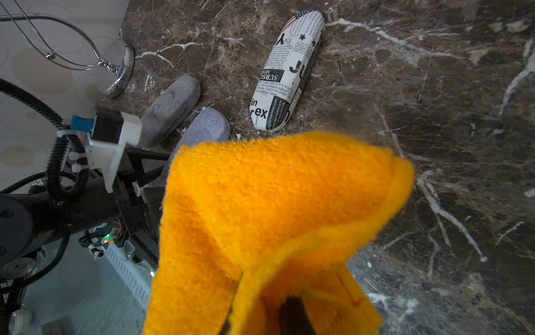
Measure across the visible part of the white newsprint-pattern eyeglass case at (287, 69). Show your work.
Actual size ≈ 6.1 cm
Edge pixels: (266, 61), (307, 78)
Size in the image = sqrt((307 - 266)^2 + (78 - 61)^2) = 44 px
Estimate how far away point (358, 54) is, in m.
0.240
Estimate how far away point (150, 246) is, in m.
0.364
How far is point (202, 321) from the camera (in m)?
0.083
